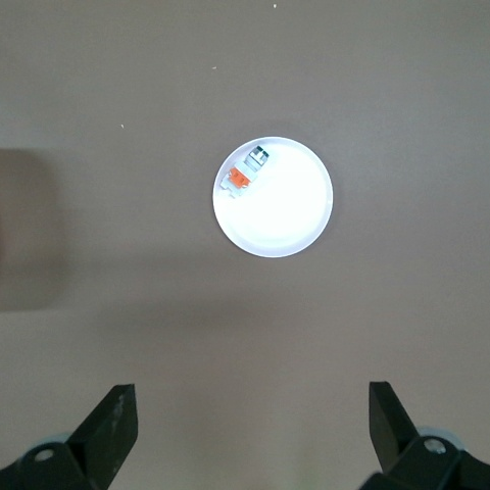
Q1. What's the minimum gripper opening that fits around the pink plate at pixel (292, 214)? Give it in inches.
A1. about 7.4 inches

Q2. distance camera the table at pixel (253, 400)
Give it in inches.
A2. about 26.3 inches

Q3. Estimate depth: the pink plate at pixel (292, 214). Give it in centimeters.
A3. about 62.7 centimeters

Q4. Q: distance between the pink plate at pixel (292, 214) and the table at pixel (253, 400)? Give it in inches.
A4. about 12.6 inches

